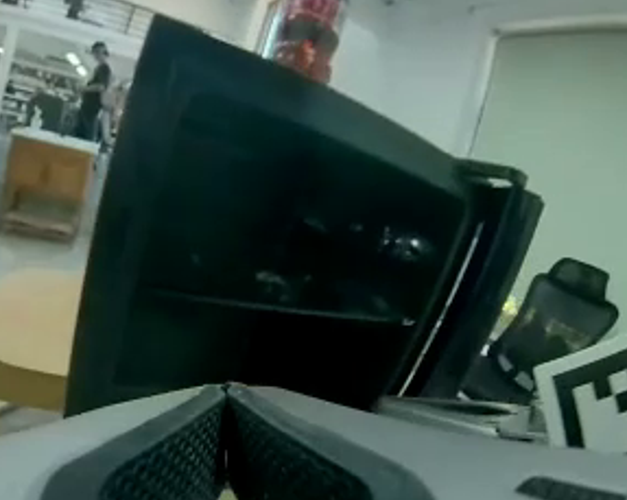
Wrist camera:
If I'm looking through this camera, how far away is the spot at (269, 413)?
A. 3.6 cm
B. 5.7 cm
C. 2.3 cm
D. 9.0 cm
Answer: D. 9.0 cm
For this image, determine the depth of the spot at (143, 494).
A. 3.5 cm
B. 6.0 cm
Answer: B. 6.0 cm
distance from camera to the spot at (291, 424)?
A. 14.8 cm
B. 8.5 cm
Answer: B. 8.5 cm
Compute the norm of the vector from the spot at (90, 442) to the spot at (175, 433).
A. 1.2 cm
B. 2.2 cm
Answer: B. 2.2 cm
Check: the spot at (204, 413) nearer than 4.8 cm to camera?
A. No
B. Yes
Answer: A. No
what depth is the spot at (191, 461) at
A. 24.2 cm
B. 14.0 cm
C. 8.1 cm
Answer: C. 8.1 cm
